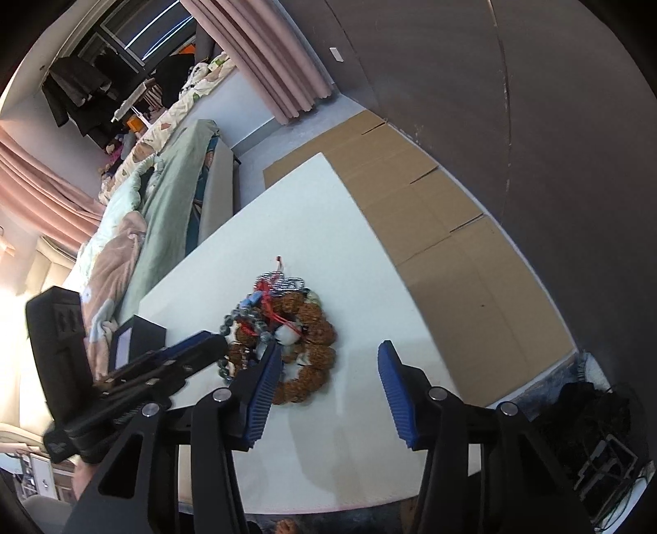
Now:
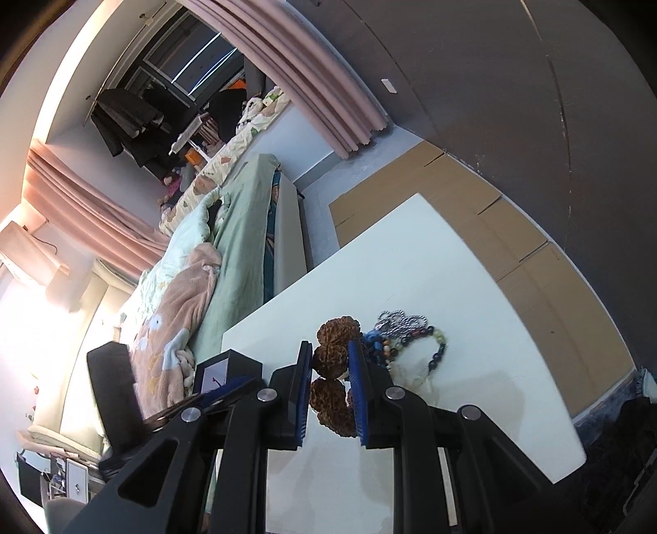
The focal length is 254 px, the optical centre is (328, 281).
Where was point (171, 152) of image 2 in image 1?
[114, 119]
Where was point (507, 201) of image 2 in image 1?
[444, 172]
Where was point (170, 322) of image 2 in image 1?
[98, 293]
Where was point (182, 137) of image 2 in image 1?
[125, 103]
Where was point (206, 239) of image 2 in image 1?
[136, 207]
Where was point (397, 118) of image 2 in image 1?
[342, 86]
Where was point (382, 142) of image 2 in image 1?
[325, 110]
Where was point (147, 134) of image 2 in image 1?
[93, 101]
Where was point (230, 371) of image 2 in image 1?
[133, 336]
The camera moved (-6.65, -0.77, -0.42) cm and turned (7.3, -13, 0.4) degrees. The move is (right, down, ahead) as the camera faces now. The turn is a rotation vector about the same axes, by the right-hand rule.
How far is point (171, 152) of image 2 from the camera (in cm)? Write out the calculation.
In image 1: (114, 119)
Lens distortion: too large to triangulate
Depth by eye ~ 151.1 cm
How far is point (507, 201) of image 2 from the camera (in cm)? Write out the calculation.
In image 1: (444, 172)
Lens distortion: too large to triangulate
Depth by eye ~ 68.4 cm
